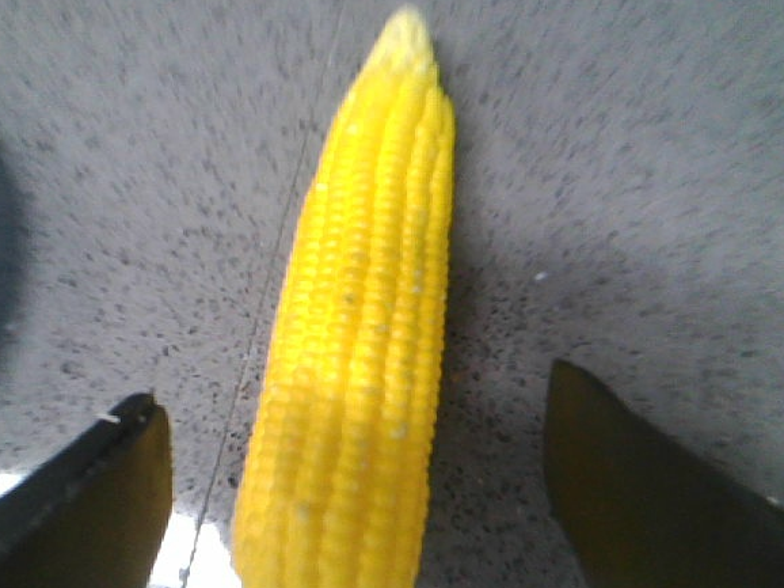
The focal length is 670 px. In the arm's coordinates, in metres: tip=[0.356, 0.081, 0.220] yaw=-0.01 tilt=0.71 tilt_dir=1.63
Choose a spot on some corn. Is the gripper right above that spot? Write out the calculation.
Corn: pixel (332, 494)
Going straight down, the gripper lands at: (377, 454)
Error right in the image ≈ -0.011 m
Error up in the image ≈ -0.009 m
Image right, in the arm's axes = (cos(yaw), sin(yaw)) = (cos(-0.01), sin(-0.01)) = (1.000, -0.010)
Image up, in the arm's axes = (-sin(yaw), cos(yaw)) = (0.010, 1.000)
Move = error right × image right + error up × image up = -0.011 × (1.000, -0.010) + (-0.009) × (0.010, 1.000) = (-0.011, -0.009) m
Goal = tip + move = (0.356, 0.081) + (-0.011, -0.009) = (0.345, 0.072) m
Distance to move = √((-0.011)² + (-0.009)²) = 0.014 m
Lined up (within 0.02 m)? 0.014 < 0.02, so yes
